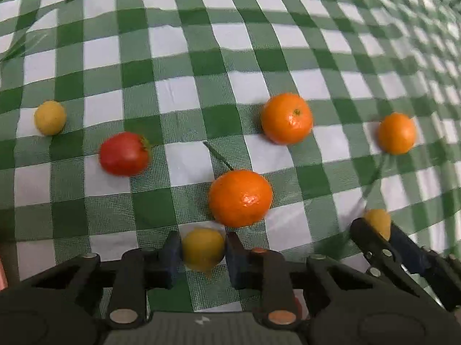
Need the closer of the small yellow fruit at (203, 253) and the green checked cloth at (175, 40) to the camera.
It looks like the small yellow fruit is nearer.
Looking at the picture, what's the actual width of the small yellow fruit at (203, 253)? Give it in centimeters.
Best guess: 2.3 centimeters.
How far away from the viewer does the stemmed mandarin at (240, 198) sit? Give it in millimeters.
Close to 159 millimeters.
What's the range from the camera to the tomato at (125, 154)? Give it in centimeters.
16.9 centimeters from the camera.
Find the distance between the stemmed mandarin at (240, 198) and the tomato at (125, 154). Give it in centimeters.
Roughly 7.9 centimeters in a straight line.
